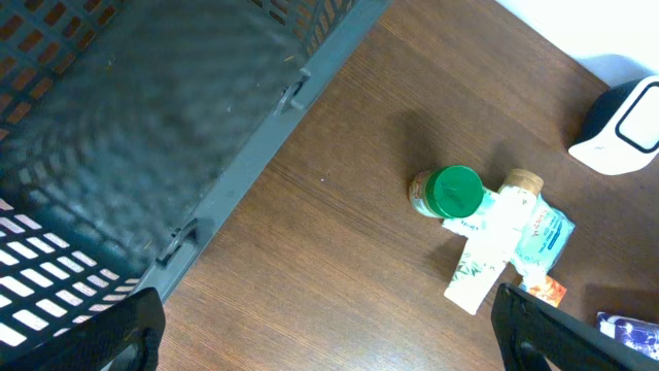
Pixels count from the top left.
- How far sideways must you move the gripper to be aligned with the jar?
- 14.1 centimeters to the right
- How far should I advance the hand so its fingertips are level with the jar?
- 29.1 centimeters
